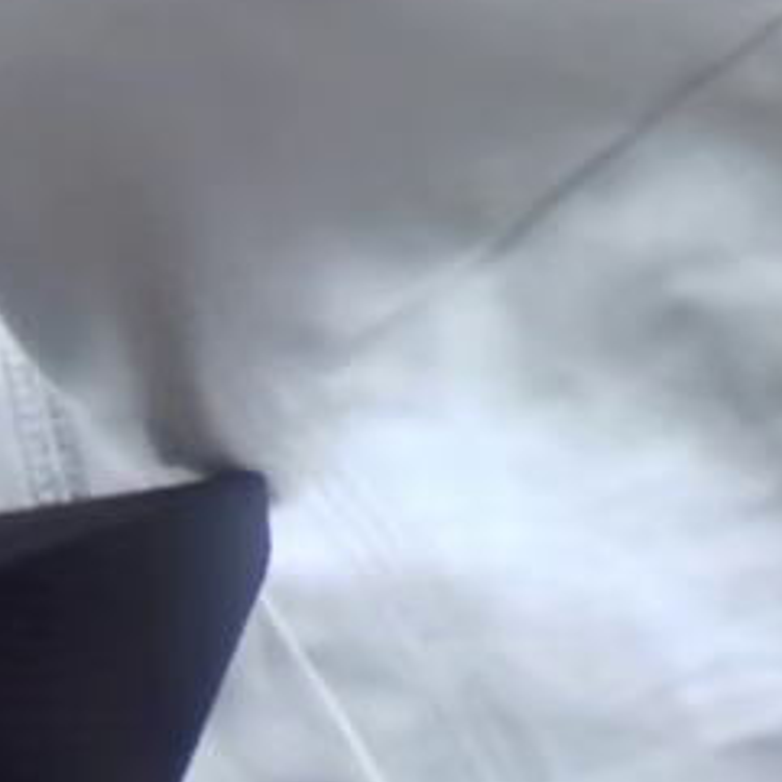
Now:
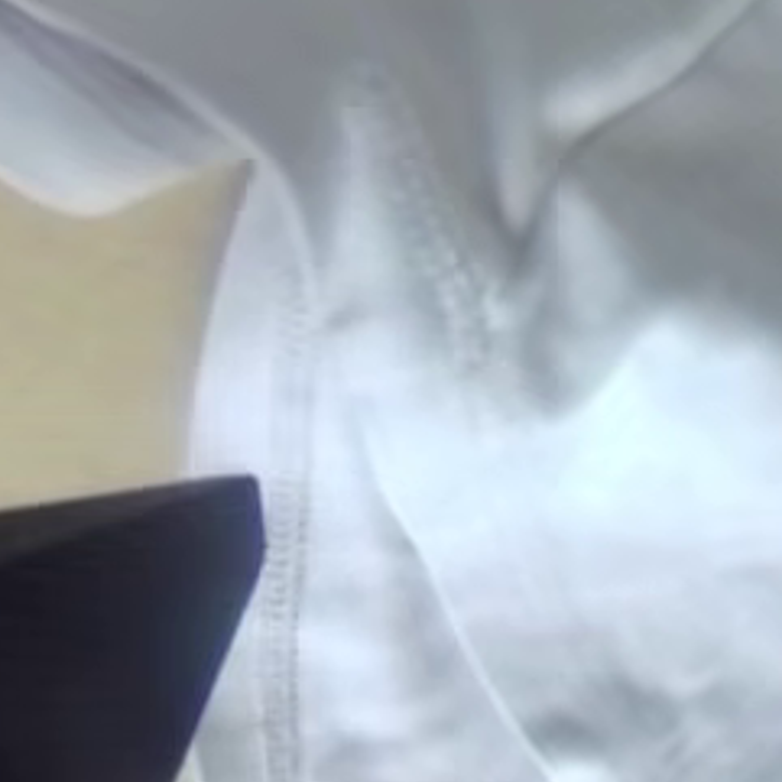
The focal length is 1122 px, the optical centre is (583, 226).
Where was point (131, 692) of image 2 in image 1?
on the gripper
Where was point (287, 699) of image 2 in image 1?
out of view
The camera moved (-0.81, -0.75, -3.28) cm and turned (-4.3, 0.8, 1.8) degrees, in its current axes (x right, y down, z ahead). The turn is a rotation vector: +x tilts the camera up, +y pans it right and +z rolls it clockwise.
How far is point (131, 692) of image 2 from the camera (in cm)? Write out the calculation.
In image 1: it moves with the camera, so can't triangulate
Depth ≈ 8.3 cm
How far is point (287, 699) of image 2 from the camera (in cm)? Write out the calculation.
In image 1: out of view, so can't triangulate
Depth ≈ 15.8 cm
